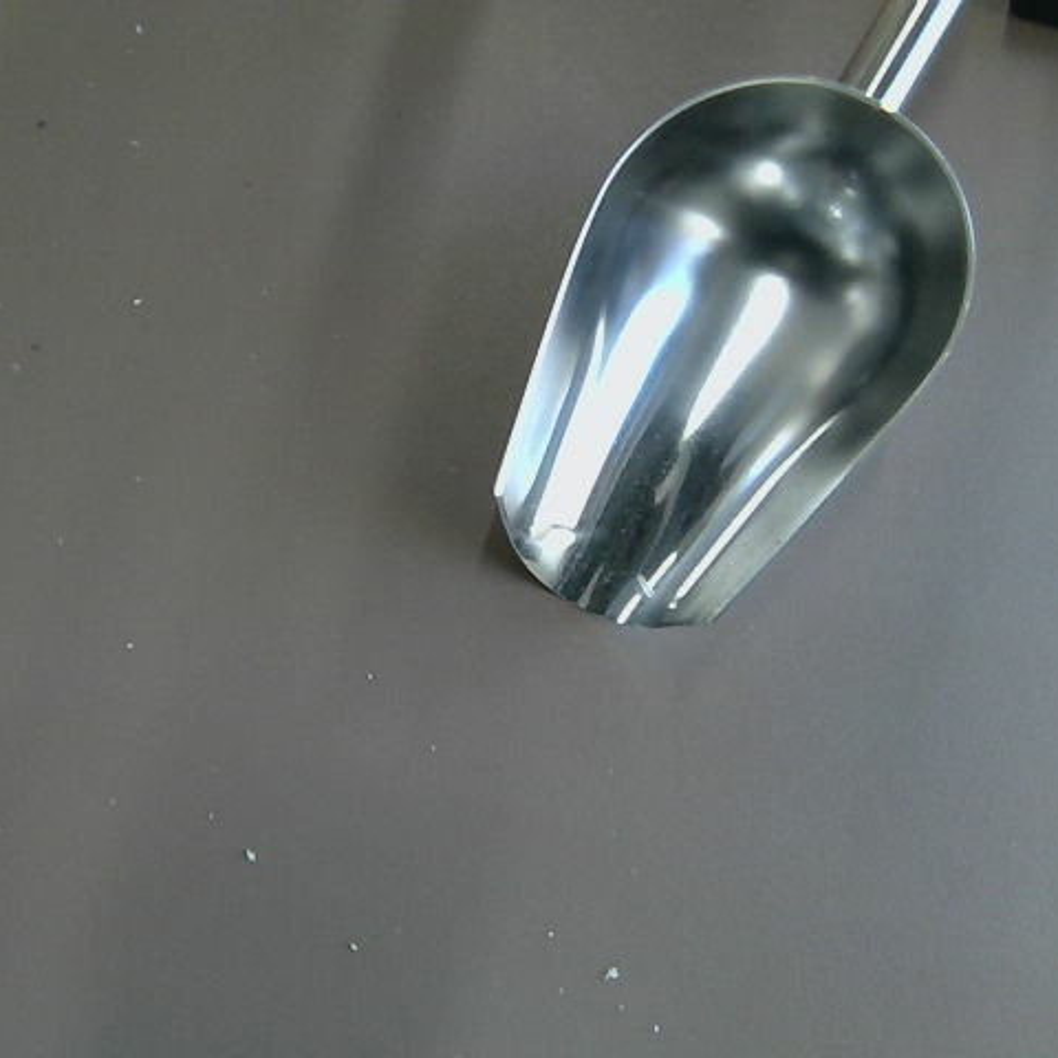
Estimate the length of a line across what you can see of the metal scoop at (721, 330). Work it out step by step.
Physical span ≈ 15.0 cm
Edges: (523, 566), (901, 118)
Span in pixels = √((901 − 523)² + (566 − 118)²) = 586 px
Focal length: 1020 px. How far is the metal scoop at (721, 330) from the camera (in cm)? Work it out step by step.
Distance = focal length × physical span ÷ span in pixels = 1020 × 15.0 ÷ 586 = 26.1 cm
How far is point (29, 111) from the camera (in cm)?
32.3
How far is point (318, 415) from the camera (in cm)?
30.4
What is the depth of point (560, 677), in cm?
28.9
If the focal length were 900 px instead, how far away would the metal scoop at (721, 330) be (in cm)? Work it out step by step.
Distance = focal length × physical span ÷ span in pixels = 900 × 15.0 ÷ 586 = 23.0 cm
